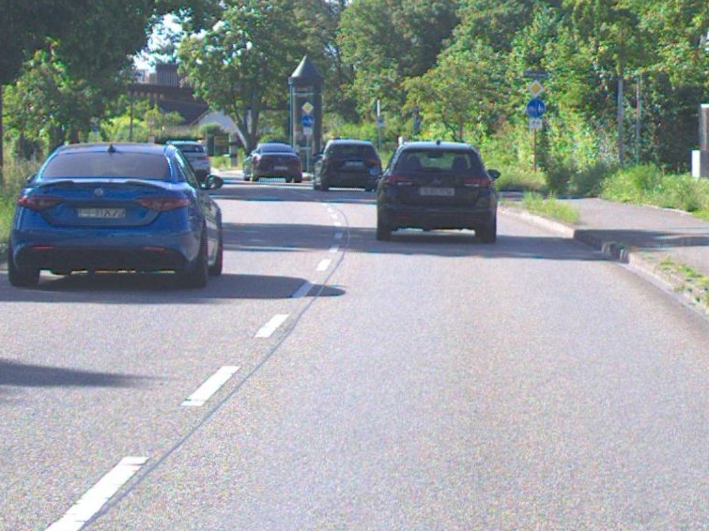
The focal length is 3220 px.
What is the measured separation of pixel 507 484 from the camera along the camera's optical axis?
1472 centimetres

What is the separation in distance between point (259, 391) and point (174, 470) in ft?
14.6

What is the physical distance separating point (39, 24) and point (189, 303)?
2270 cm

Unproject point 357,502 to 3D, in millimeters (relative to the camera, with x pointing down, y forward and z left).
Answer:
(1010, 13836, -12)

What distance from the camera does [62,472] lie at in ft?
48.6

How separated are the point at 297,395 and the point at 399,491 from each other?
200 inches

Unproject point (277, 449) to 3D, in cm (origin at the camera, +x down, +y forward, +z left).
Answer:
(91, 1607, 38)

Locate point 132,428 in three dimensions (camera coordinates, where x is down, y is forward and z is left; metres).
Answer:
(0.85, 17.03, 1.16)

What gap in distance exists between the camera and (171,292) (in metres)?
31.1

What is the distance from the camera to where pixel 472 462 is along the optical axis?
15582 millimetres

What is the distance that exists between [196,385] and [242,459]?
14.6 feet

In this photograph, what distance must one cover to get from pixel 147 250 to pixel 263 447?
46.0 feet

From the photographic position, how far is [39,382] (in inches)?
777

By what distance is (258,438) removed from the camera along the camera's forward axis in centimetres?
1664

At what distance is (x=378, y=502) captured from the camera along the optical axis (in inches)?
544

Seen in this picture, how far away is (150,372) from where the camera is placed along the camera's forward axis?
20.7m

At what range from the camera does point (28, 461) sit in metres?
15.3
